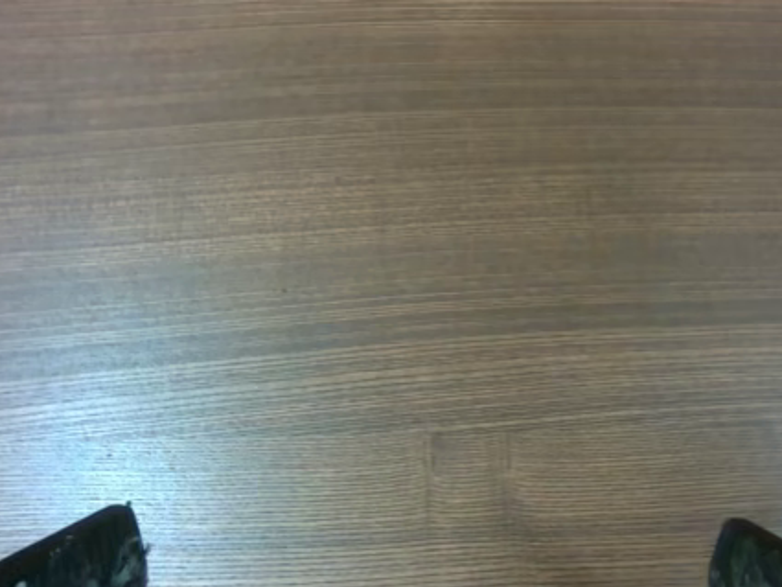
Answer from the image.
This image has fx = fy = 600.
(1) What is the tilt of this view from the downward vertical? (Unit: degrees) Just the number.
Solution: 22
